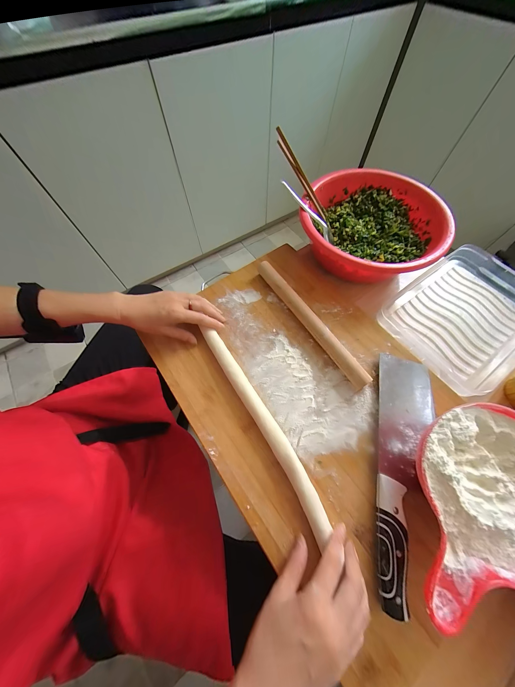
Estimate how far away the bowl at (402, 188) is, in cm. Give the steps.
Edges: (300, 223), (455, 223)
True size ~ 31.0 cm
Size in pixels = 455 - 300 = 155 px
Focal length ~ 220 px
Distance = focal length * true size / size in pixels = 220 * 31.0 / 155 = 44.0 cm
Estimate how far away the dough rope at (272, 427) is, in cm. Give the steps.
Edges: (214, 331), (328, 540)
True size ~ 33.7 cm
Size in pixels = sqrt((328 - 214)**2 + (540 - 331)**2) = 238 px
Distance = focal length * true size / size in pixels = 220 * 33.7 / 238 = 31.2 cm
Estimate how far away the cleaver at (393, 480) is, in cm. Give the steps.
Edges: (407, 359), (402, 622)
True size ~ 34.2 cm
Size in pixels = sqrt((407 - 402)**2 + (622 - 359)**2) = 263 px
Distance = focal length * true size / size in pixels = 220 * 34.2 / 263 = 28.6 cm
